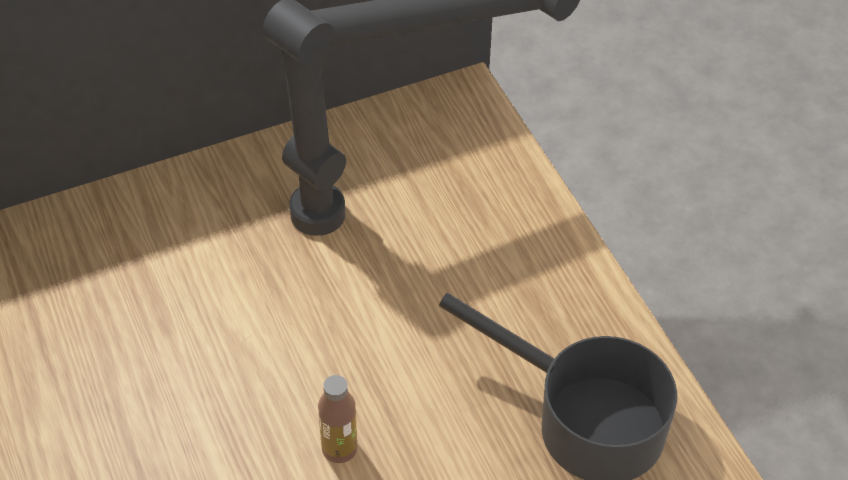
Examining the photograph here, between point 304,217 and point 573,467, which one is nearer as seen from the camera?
point 573,467

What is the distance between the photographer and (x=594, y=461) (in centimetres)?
189.2

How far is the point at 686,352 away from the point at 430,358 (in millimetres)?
1022

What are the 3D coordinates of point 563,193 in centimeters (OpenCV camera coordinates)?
(21.0, -7.0, 224.7)

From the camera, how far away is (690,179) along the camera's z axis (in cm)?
322.7

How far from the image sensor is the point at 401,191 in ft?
7.370

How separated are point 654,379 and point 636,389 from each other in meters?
0.052

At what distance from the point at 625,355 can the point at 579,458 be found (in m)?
0.165

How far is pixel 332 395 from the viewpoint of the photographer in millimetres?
1839

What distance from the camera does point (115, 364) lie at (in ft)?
6.700

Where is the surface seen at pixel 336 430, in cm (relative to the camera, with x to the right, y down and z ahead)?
(-11.1, 24.1, 188.5)

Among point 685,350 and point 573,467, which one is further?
point 685,350

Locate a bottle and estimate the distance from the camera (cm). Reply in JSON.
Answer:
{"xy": [337, 421], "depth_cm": 186.9}

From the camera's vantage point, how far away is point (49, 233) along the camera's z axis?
2188mm

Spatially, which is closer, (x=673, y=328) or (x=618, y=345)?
(x=618, y=345)

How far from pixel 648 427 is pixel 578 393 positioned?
10.4cm

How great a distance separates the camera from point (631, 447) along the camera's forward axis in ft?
6.109

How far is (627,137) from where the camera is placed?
3.304 m
